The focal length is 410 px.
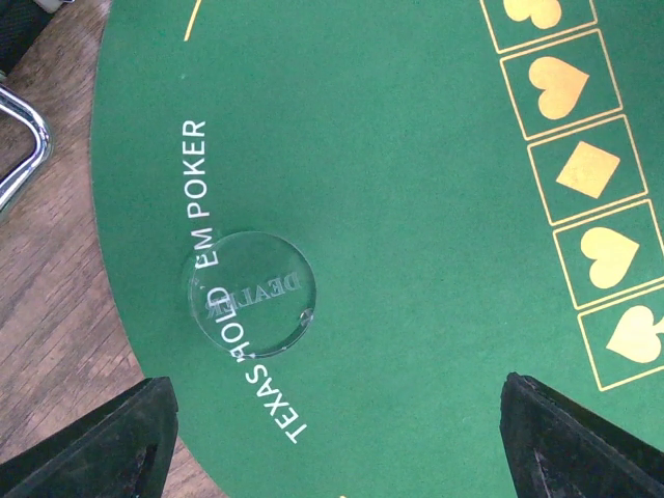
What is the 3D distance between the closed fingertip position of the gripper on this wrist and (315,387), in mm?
112

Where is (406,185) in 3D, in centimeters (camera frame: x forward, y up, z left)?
(20.1, 3.3, -3.4)

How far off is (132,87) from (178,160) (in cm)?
4.1

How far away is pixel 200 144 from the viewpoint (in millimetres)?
195

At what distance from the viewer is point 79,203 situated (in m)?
0.19

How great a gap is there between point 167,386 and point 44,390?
0.15 metres

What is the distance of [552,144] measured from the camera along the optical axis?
205 mm

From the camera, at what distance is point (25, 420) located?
0.20 meters

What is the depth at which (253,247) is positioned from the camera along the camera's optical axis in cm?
19.6

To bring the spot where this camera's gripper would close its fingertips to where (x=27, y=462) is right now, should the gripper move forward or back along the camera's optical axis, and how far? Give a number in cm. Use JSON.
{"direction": "back", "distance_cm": 3.8}

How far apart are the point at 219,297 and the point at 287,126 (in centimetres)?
8.9

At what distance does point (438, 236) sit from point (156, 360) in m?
0.15

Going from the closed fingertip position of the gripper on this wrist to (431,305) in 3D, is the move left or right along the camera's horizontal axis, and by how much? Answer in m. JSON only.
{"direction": "right", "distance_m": 0.047}

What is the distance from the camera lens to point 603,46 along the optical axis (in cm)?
20.5

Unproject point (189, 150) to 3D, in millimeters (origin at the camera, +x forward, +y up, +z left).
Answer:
(195, 49, 71)

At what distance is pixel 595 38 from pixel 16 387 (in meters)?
0.34

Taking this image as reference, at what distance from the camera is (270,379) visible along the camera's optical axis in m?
0.20

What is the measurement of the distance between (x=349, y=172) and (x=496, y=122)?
0.08 m

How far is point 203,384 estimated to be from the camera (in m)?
0.20

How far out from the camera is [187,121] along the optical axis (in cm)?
19.4

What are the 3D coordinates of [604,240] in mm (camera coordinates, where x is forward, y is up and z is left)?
(208, 6, -138)

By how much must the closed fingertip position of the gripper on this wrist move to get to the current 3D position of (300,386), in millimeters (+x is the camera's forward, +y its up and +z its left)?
(106, -32, 18)
